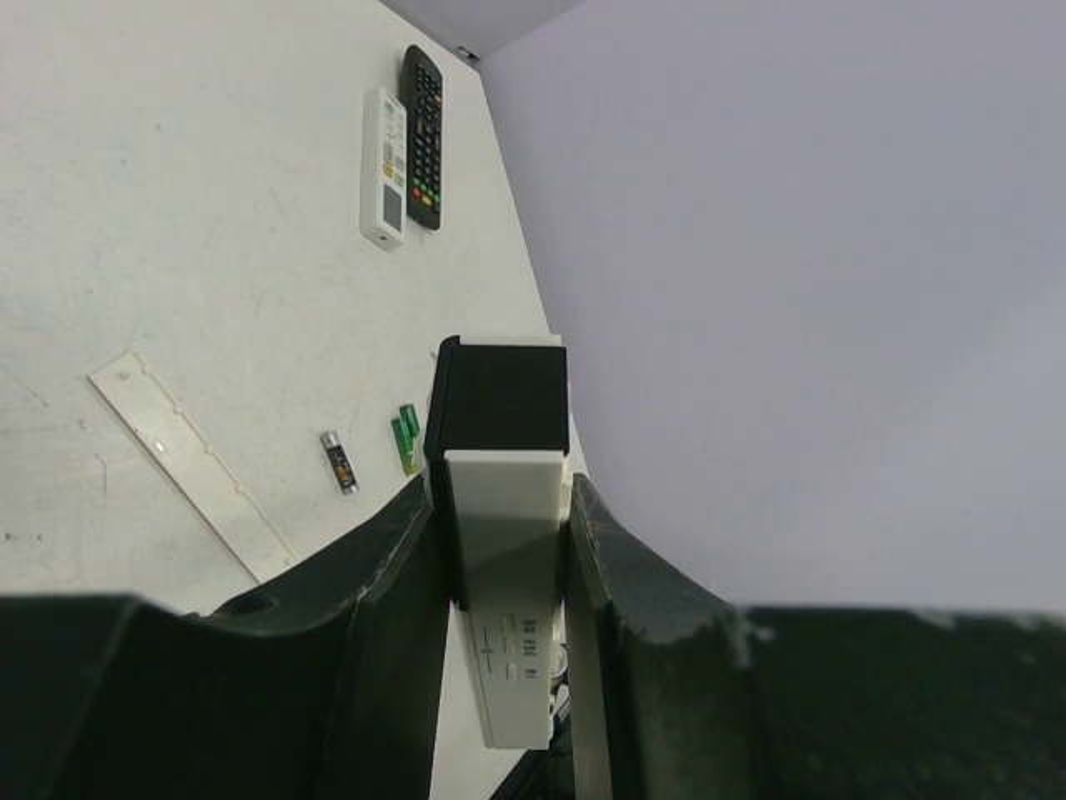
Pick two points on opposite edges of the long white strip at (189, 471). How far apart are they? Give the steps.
Physical span ≈ 2.6 cm
Edges: (175, 484), (213, 452)
Apparent span = √((213 - 175)² + (484 - 452)²) = 50 px
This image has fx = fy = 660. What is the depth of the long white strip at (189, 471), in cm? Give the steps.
Distance from the camera = focal length · physical span / apparent span = 660 · 2.6 / 50 = 34.3 cm
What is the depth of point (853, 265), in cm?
68.3
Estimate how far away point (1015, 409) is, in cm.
64.0
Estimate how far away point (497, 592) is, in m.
0.130
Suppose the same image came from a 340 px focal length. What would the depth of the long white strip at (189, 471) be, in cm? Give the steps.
Distance from the camera = focal length · physical span / apparent span = 340 · 2.6 / 50 = 17.7 cm
